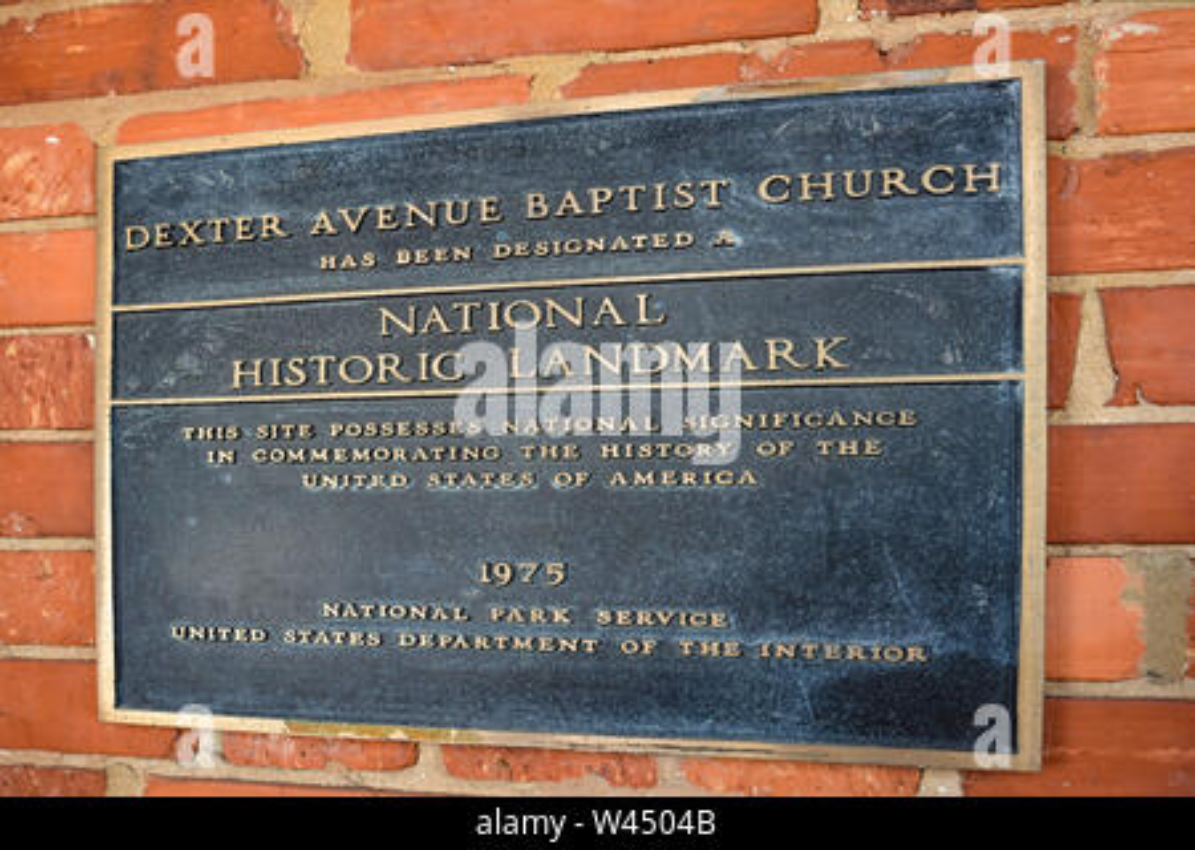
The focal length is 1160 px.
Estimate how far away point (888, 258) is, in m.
0.537
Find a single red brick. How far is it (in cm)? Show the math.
Pixel: (327, 110)
Edge pixels: (120, 131), (529, 88)
Size in the image = √((529 − 120)² + (131 − 88)²) = 411 px
Actual size ≈ 21.3 cm
Depth = focal length × actual size / size in the image = 1160 × 21.3 / 411 = 60.1 cm
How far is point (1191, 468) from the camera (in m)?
0.533
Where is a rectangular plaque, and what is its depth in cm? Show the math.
Pixel: (590, 423)
Edge pixels: (104, 439), (1036, 407)
Size in the image = √((1036 − 104)² + (439 − 407)²) = 933 px
Actual size ≈ 45.3 cm
Depth = focal length × actual size / size in the image = 1160 × 45.3 / 933 = 56.3 cm
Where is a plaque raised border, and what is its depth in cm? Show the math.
Pixel: (646, 102)
Edge pixels: (96, 444), (1044, 405)
Size in the image = √((1044 − 96)² + (444 − 405)²) = 949 px
Actual size ≈ 43.4 cm
Depth = focal length × actual size / size in the image = 1160 × 43.4 / 949 = 53.0 cm
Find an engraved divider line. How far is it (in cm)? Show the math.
Pixel: (572, 282)
Edge pixels: (118, 306), (1018, 258)
Size in the image = √((1018 − 118)² + (306 − 258)²) = 901 px
Actual size ≈ 43.9 cm
Depth = focal length × actual size / size in the image = 1160 × 43.9 / 901 = 56.5 cm
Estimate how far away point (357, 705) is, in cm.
58.3
